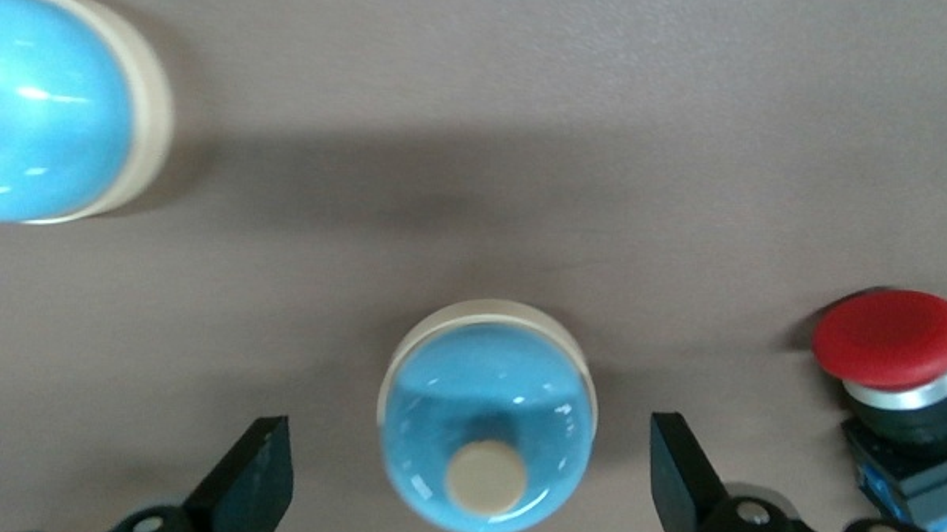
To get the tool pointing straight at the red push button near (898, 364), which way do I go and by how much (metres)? 0.110 m to the right, 0.019 m up
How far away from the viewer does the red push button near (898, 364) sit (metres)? approx. 0.155 m
